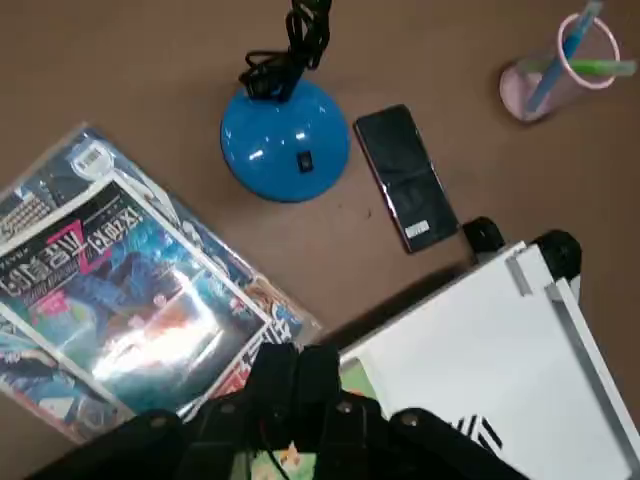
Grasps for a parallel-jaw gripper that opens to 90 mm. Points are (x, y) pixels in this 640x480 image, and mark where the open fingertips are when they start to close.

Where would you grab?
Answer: [[285, 170], [316, 163]]

